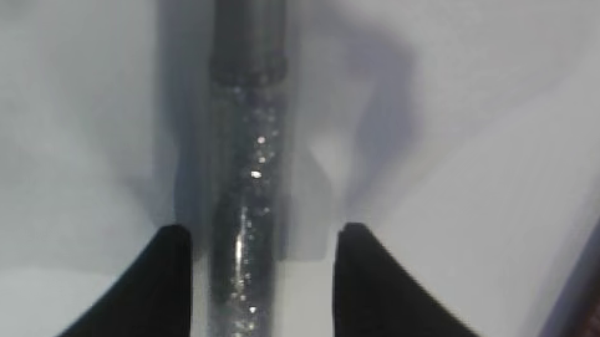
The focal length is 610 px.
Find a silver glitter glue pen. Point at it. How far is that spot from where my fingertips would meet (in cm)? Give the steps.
Where the fingertips would meet: pixel (265, 286), depth ≈ 12.0 cm
Silver glitter glue pen: pixel (249, 64), depth ≈ 10.5 cm
Forward = object depth − fingertip depth = 10.5 − 12.0 = -1.5 cm
Right of the fingertips ≈ -0.3 cm
Down from the fingertips ≈ -4.3 cm
Total distance = √(forward² + right² + down²) = √((-1.5)² + (-0.3)² + (-4.3)²) = 4.6 cm
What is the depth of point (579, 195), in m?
0.133
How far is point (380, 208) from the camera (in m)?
0.129
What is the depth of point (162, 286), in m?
0.092
